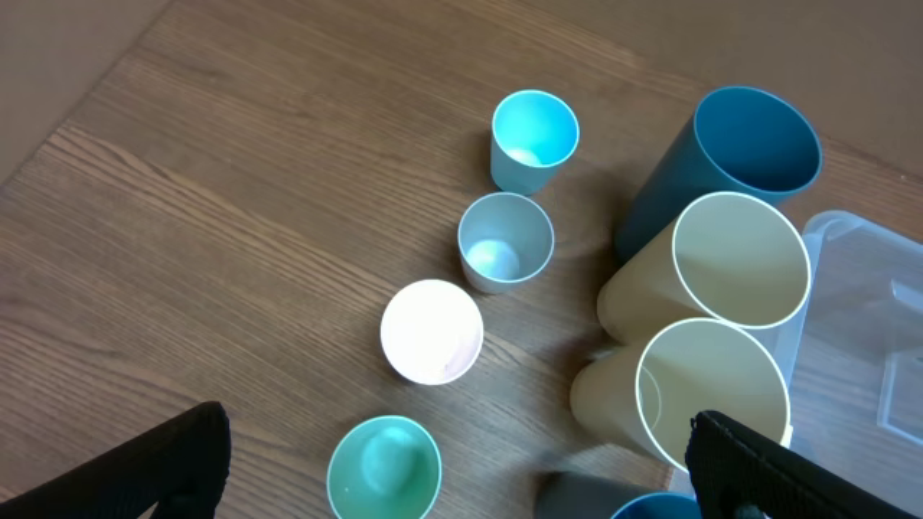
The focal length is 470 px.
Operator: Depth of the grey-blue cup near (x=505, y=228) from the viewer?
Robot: In camera coordinates, the grey-blue cup near (x=505, y=228) has a depth of 42.9 centimeters.
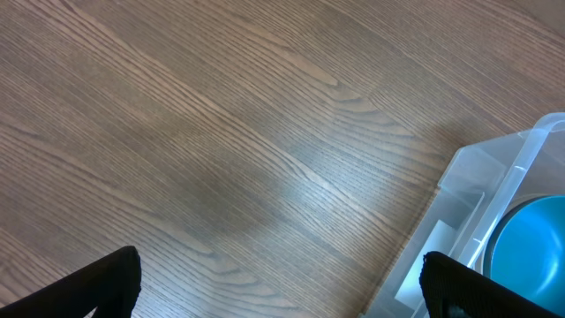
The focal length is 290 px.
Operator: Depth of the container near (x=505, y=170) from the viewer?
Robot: In camera coordinates, the container near (x=505, y=170) has a depth of 28.6 centimeters.
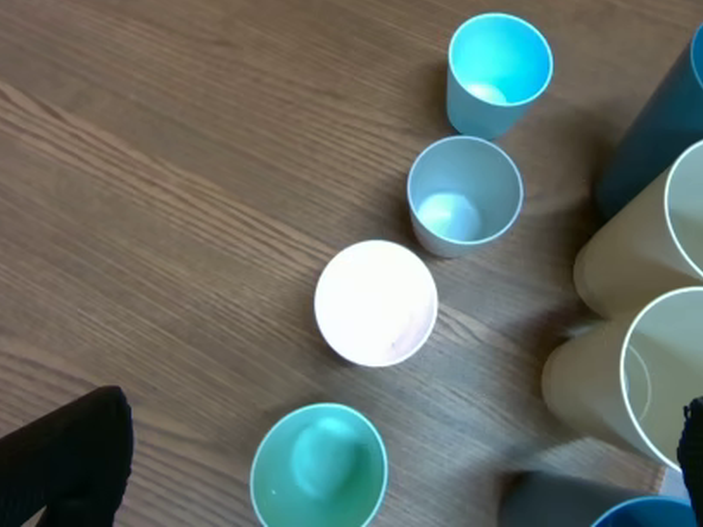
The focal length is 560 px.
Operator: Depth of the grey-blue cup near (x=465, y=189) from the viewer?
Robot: In camera coordinates, the grey-blue cup near (x=465, y=189) has a depth of 43.9 centimeters.
